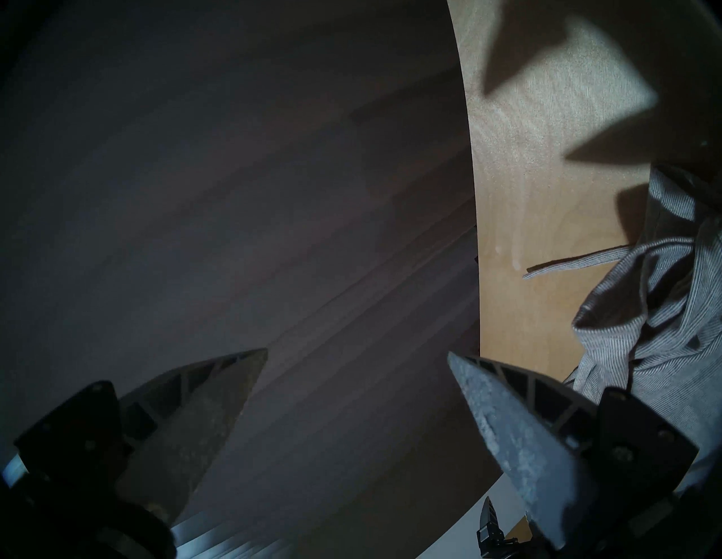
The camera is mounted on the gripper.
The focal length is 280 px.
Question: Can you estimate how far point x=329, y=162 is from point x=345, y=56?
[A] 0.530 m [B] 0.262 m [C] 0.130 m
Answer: [B]

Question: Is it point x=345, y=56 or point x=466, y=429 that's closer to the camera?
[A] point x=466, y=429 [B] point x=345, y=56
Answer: [B]

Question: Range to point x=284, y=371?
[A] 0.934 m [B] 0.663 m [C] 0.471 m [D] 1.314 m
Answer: [A]

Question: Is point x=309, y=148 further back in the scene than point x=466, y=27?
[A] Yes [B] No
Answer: [A]

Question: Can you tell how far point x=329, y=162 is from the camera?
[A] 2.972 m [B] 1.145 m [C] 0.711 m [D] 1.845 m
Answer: [C]

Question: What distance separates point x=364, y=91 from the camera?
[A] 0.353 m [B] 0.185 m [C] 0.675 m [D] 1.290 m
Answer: [C]

